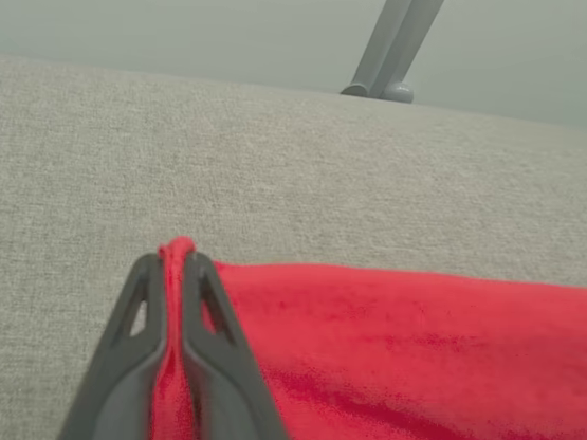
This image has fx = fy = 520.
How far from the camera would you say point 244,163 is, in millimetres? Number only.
253

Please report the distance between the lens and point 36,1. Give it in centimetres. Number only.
51.4

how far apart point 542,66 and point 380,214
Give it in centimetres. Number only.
58.4

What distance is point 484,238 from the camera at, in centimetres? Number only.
26.5

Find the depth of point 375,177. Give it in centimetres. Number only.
27.7

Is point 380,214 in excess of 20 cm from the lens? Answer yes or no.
Yes.

